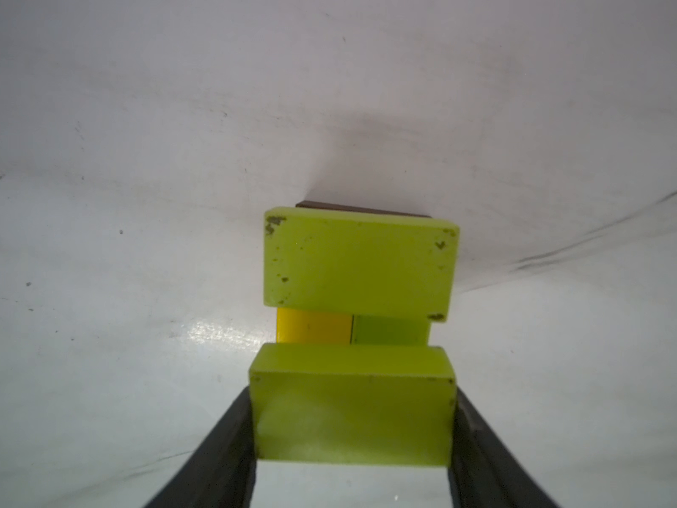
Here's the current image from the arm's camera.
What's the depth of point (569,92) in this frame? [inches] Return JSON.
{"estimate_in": 4.3}
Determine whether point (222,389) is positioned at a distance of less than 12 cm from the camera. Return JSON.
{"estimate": false}
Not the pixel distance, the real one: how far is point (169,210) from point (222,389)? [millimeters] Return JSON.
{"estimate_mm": 94}
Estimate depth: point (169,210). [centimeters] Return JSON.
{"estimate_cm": 13.8}
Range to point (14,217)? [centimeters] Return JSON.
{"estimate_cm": 14.7}
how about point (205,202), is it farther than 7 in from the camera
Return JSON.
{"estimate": false}
